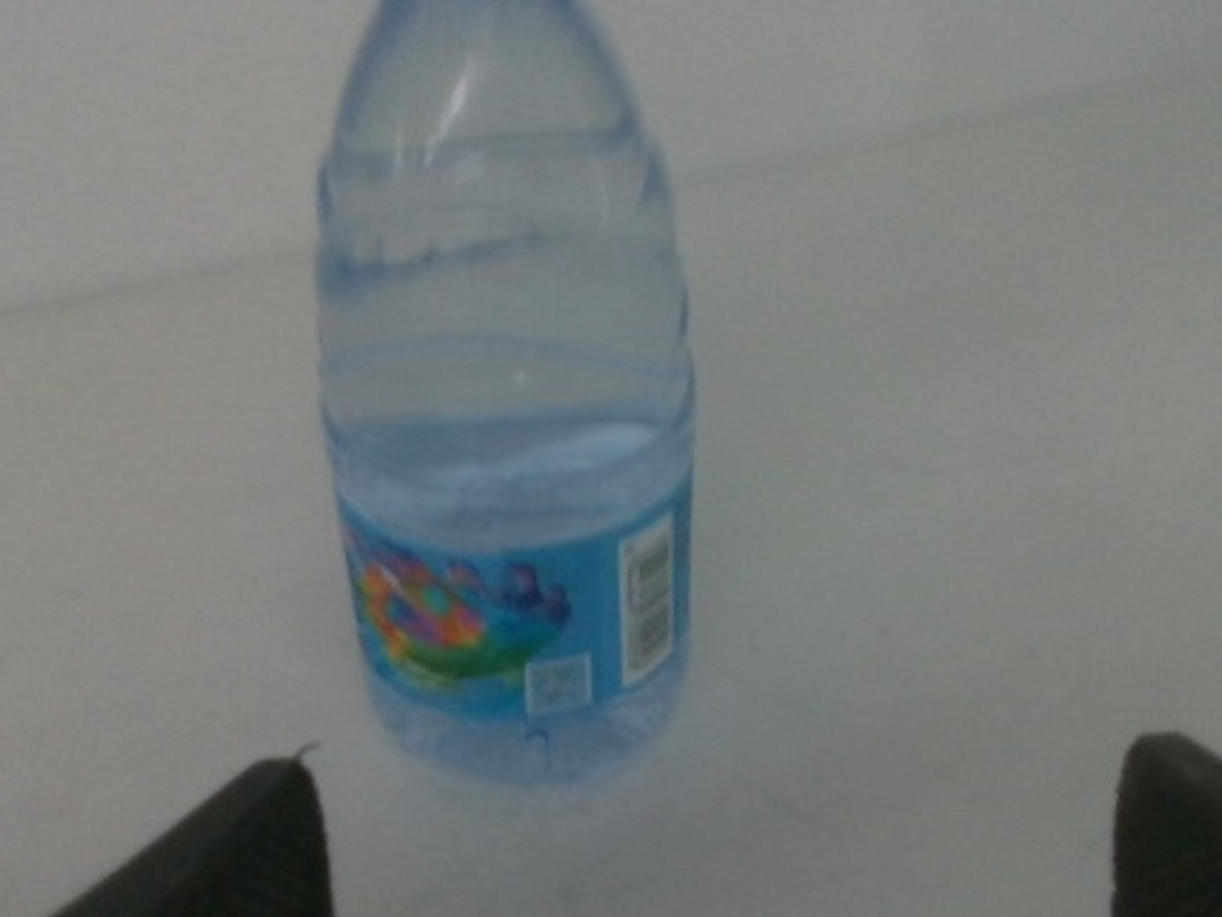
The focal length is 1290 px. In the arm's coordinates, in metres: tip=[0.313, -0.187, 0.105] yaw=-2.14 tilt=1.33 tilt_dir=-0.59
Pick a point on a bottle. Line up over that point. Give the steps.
Bottle: pixel (572, 438)
Spot straight below the gripper: below the picture
Error right in the picture ≈ -0.018 m
Error up in the picture ≈ 0.101 m
Picture right, in the arm's axes = (cos(yaw), sin(yaw)) = (cos(-2.14), sin(-2.14)) = (-0.539, -0.842)
Picture up, in the arm's axes = (-sin(yaw), cos(yaw)) = (0.842, -0.539)
Move = error right · picture right + error up · picture up = -0.018 · (-0.539, -0.842) + 0.101 · (0.842, -0.539) = (0.095, -0.039) m
Goal = tip + move = (0.313, -0.187) + (0.095, -0.039) = (0.408, -0.226) m
Length of the move = √(0.095² + (-0.039)²) = 0.103 m
Lined up to begin with (within 0.02 m)? 0.103 ≥ 0.02, so no
